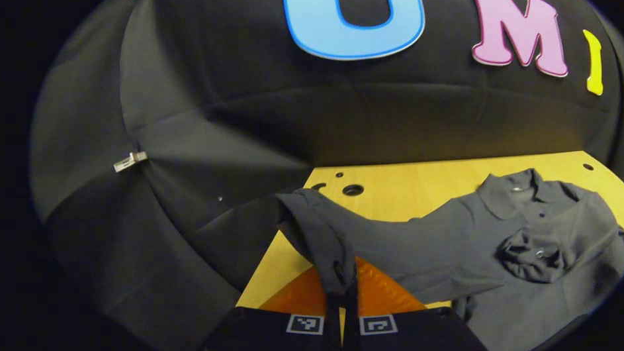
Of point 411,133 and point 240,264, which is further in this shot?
point 240,264

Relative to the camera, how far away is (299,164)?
0.646 m

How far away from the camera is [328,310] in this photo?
80 mm

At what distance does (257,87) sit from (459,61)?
47.1 centimetres

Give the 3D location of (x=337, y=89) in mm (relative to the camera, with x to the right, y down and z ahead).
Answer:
(53, -219, 434)

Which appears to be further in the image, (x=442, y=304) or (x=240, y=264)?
(x=240, y=264)

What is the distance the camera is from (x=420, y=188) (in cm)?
46.1

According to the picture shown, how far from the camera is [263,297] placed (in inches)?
11.06

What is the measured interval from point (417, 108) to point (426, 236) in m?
0.328

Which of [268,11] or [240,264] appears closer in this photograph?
[268,11]

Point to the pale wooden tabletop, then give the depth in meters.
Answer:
(411, 184), 0.486 meters

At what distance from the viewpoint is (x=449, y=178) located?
1.520 ft

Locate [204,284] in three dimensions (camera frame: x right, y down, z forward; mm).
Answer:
(-359, 394, 533)

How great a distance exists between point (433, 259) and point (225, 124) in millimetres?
594

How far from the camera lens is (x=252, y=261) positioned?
671mm

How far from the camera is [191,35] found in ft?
1.177

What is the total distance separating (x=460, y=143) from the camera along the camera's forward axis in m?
0.473

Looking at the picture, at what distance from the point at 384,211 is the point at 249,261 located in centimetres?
51.2
